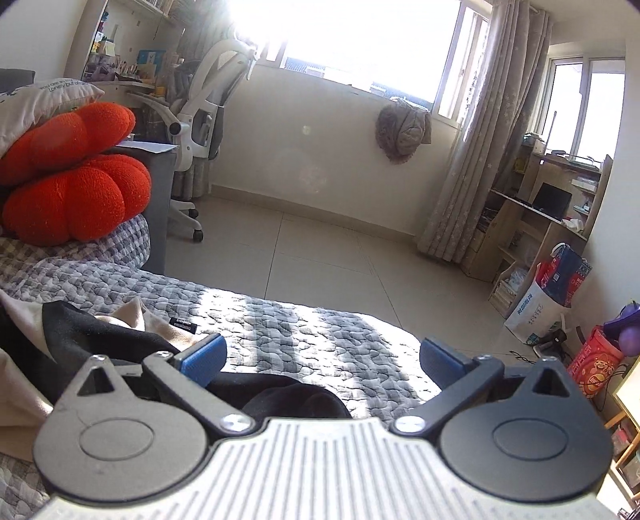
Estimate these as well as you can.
**Which object has the greater depth, the office chair at [207, 116] or the garment at [99, 340]? Reply in plain English.**
Of the office chair at [207, 116] and the garment at [99, 340], the one farther from the camera is the office chair.

**Farther one, the point at [459, 308] or the point at [113, 283]? Reply in plain English.**
Comparing the point at [113, 283] and the point at [459, 308], the more distant object is the point at [459, 308].

**Find the distance between the point at [133, 209] and the camera. Reply in plain English.**
From the lens, the point at [133, 209] is about 49cm away.

**Distance between the garment at [99, 340] and the office chair at [207, 116] please
Reply in plain English.**
The actual distance between the garment at [99, 340] and the office chair at [207, 116] is close to 128cm.

**Find the depth of the point at [424, 297]. Reply in plain English.**
The distance from the camera to the point at [424, 297] comes out to 161cm.

**What's the as-the-crow-flies distance from the point at [459, 308] to the point at [424, 297]? Reply in plain English.**
The straight-line distance between the point at [459, 308] and the point at [424, 297] is 24cm.

**Distance of the point at [197, 172] from the lens? Reply in plain English.**
From the look of it, the point at [197, 172] is 184cm from the camera.

